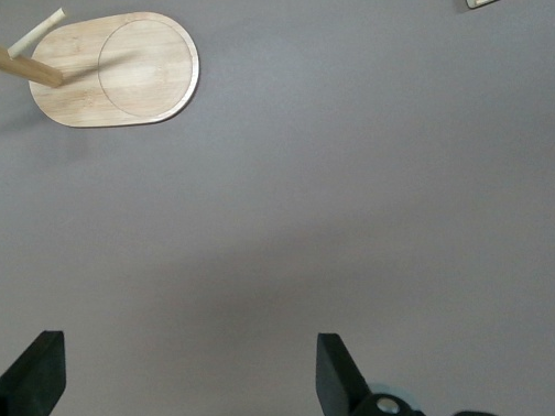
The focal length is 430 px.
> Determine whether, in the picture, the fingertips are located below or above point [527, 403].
above
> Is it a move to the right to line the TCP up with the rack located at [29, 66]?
no
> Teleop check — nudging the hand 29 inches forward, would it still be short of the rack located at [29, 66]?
no
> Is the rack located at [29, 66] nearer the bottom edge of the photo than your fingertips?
no
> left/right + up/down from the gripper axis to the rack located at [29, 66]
left by 7.6 inches / up by 6.2 inches
